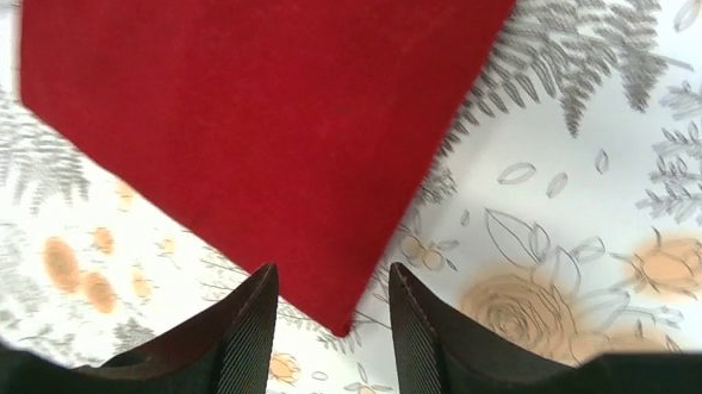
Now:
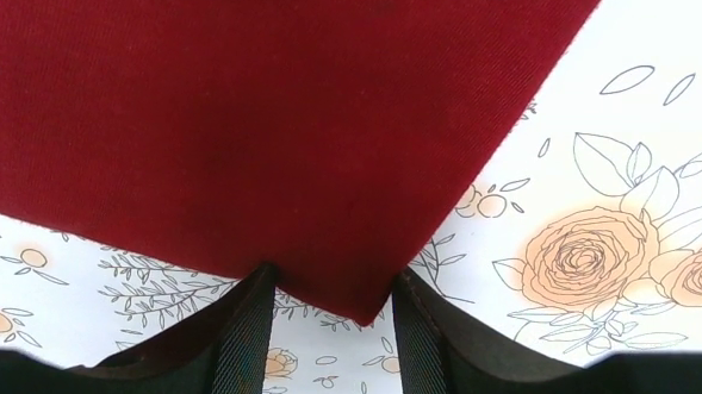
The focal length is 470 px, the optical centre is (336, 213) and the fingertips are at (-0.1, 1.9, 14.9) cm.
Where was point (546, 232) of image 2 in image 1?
[475, 291]
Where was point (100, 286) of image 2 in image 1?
[196, 275]
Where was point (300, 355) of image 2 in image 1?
[302, 365]
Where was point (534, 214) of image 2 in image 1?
[464, 273]
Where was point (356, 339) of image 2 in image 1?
[341, 361]
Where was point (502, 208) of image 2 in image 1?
[440, 264]
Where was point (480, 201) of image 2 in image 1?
[424, 254]
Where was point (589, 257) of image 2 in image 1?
[514, 324]
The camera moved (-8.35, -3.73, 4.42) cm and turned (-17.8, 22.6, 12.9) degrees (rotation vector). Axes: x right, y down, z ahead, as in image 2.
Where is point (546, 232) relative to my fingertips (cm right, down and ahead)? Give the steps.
Match in image 1: (475, 291)
Lens distortion: small
Corrected for the turn = (475, 291) rotated by (17.8, -22.6, -12.9) degrees = (283, 132)
Parallax in x = 283 − 546 = -263 px
Pixels from centre = 283 − 336 = -53 px
Depth = (focal length × move right − pixels from centre × move ahead) ÷ parallax = (470 × (-8.35) − (-53) × 4.42) ÷ (-263) = (-3924.5 − (-234.26)) ÷ (-263) = -3690.24 ÷ (-263) = 14.0 cm
Right of the camera = (x − centre x) × depth ÷ focal length = (546 − 336) × 14.0 ÷ 470 = 6.3 cm
Down from the camera = (y − centre y) × depth ÷ focal length = (232 − 213) × 14.0 ÷ 470 = 0.6 cm
Offset = (right, down, depth) − fingertips = (6.3, 0.6, 14.0) − (-0.1, 1.9, 14.9) = (6.4, -1.3, -0.9) cm
If I closed now, would that point be between the fingertips? no
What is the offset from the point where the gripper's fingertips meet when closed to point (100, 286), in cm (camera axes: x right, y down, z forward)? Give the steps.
Match in image 1: (196, 275)
Lens distortion: small
Corrected for the turn = (196, 275) rotated by (17.8, -22.6, -12.9) degrees = (-40, 186)
Parallax in x = -40 − 100 = -140 px
Pixels from centre = -40 − 336 = -376 px
Depth = (focal length × move right − pixels from centre × move ahead) ÷ parallax = (470 × (-8.35) − (-376) × 4.42) ÷ (-140) = (-3924.5 − (-1661.92)) ÷ (-140) = -2262.58 ÷ (-140) = 16.2 cm
Right of the camera = (x − centre x) × depth ÷ focal length = (100 − 336) × 16.2 ÷ 470 = -8.1 cm
Down from the camera = (y − centre y) × depth ÷ focal length = (286 − 213) × 16.2 ÷ 470 = 2.5 cm
Offset = (right, down, depth) − fingertips = (-8.1, 2.5, 16.2) − (-0.1, 1.9, 14.9) = (-8.0, 0.6, 1.3) cm
If I closed now, would that point be between the fingertips? no
